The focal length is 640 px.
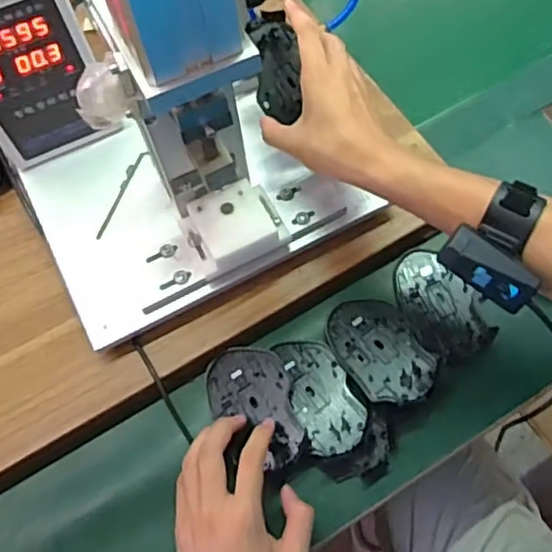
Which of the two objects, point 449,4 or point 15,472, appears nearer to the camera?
point 15,472

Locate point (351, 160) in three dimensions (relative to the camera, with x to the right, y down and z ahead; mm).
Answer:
(59, -89, 490)

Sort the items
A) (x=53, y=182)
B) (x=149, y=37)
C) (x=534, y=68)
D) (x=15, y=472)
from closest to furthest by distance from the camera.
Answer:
(x=149, y=37), (x=15, y=472), (x=53, y=182), (x=534, y=68)

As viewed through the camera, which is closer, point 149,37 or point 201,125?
point 149,37

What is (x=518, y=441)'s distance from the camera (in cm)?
132.1

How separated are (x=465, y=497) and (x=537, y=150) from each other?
1.250ft

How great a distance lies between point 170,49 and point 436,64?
46.7cm

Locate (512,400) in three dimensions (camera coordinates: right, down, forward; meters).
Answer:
(0.212, 0.112, 0.566)

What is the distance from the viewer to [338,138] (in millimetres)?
495

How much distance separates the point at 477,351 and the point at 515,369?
37 millimetres

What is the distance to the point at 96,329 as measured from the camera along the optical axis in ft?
1.841

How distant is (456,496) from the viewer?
2.257ft

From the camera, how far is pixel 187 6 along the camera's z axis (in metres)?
0.326

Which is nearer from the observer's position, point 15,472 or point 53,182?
point 15,472

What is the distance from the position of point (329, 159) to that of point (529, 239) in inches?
6.40

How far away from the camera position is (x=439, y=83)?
0.722m

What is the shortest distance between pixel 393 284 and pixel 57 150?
0.353 m

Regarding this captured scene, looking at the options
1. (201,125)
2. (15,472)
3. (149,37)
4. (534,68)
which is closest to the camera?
(149,37)

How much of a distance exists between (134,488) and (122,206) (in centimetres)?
25.3

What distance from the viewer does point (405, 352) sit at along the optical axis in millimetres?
564

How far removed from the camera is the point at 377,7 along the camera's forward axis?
2.506ft

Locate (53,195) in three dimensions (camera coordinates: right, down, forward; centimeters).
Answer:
(-20.9, -7.6, 61.8)

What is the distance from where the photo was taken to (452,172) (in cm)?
47.0
